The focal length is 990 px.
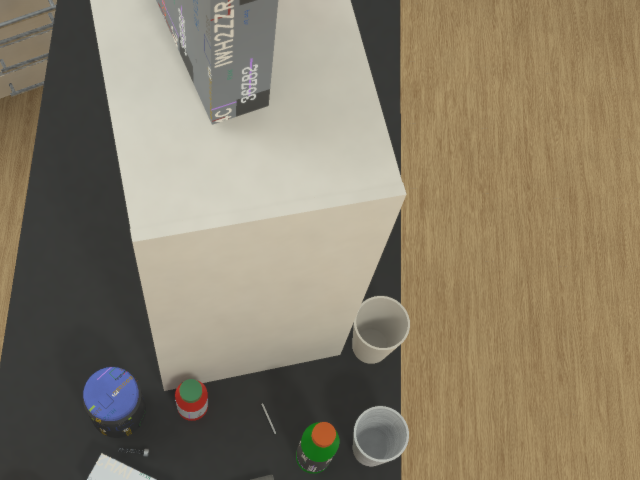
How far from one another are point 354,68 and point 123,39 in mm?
230

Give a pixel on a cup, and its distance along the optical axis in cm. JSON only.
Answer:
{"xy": [379, 436], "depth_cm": 142.9}

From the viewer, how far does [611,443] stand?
91.08 inches

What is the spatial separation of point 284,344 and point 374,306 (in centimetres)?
15.0

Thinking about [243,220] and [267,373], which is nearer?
[243,220]

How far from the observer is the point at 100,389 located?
1.306m

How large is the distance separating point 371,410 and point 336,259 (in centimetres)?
34.3

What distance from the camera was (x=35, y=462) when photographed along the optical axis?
1.376 meters

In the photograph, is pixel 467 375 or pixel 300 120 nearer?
pixel 300 120

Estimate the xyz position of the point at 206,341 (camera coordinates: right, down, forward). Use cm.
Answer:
(-14.2, 12.7, 125.0)

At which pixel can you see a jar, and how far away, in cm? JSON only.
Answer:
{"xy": [114, 402], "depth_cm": 130.2}

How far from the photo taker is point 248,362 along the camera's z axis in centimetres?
139.2

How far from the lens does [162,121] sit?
956mm

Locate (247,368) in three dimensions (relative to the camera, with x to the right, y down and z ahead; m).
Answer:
(-0.103, 0.183, 1.421)

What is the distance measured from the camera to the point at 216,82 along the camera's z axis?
35.05 inches

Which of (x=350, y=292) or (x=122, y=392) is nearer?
(x=350, y=292)

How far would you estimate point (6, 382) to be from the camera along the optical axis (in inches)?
55.65

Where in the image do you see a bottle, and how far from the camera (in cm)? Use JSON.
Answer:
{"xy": [191, 399], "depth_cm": 133.4}

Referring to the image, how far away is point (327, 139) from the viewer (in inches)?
38.00

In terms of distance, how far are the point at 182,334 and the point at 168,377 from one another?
0.616ft
